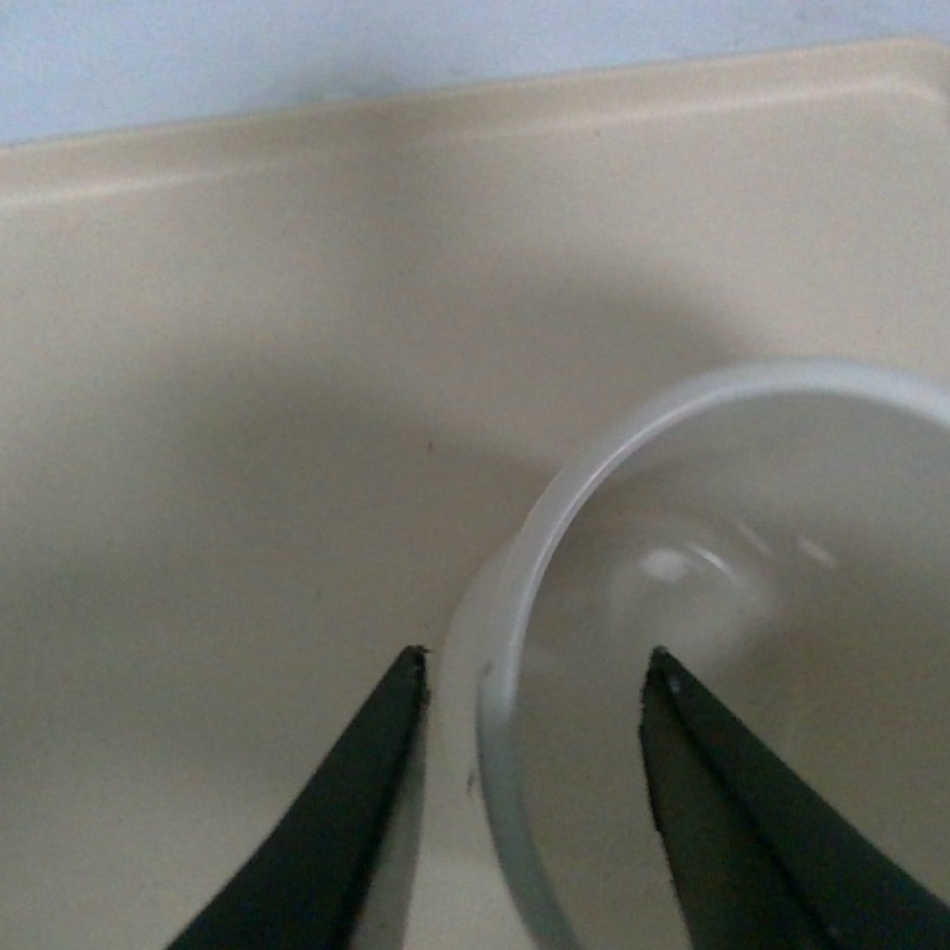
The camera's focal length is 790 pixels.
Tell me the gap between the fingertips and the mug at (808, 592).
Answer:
about 3.7 in
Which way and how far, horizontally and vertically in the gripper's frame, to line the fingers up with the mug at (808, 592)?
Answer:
right: 2.6 in; down: 1.3 in
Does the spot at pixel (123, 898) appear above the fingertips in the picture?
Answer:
no
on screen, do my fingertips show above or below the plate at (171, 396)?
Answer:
below
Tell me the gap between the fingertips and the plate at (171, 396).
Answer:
about 4.5 in
